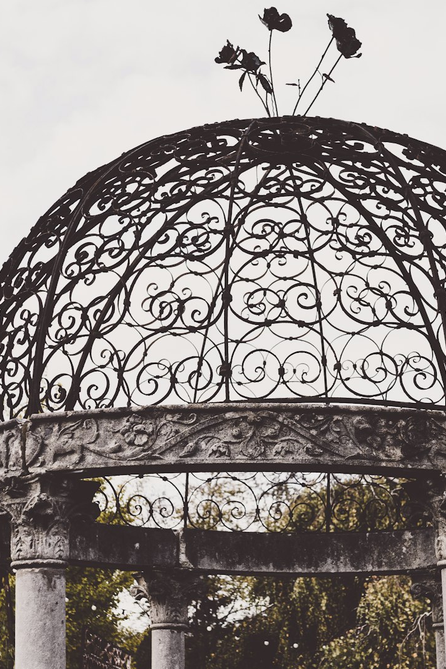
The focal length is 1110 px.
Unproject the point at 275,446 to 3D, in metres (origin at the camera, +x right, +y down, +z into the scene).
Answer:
(0.43, 0.91, 9.05)

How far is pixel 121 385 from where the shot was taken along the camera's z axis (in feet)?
31.2

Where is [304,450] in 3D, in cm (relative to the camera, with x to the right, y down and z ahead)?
(67, 95, 905)

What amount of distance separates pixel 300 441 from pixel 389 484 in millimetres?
11471

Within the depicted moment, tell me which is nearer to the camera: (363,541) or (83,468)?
(83,468)

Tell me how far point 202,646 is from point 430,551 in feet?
87.5

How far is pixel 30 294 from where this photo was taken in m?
10.4

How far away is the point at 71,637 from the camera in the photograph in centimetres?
2942

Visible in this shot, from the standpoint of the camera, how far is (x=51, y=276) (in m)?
10.0

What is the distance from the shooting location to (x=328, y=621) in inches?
982

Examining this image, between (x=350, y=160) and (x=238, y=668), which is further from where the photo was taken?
(x=238, y=668)

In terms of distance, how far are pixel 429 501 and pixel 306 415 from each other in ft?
4.80

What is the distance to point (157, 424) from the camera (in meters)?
9.21

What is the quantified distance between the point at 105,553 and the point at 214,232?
5016 mm

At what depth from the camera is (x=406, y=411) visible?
9240 mm

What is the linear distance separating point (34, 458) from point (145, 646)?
3425 centimetres

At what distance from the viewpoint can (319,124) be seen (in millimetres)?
10952

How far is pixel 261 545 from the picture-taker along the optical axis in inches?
549

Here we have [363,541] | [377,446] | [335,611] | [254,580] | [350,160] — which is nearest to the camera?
[377,446]

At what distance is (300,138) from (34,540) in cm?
453

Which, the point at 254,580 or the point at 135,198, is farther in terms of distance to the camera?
the point at 254,580

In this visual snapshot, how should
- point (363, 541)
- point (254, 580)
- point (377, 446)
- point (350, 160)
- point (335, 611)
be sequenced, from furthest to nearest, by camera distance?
point (254, 580)
point (335, 611)
point (363, 541)
point (350, 160)
point (377, 446)

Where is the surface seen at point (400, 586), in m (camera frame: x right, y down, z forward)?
(3.34, 4.75, 20.61)
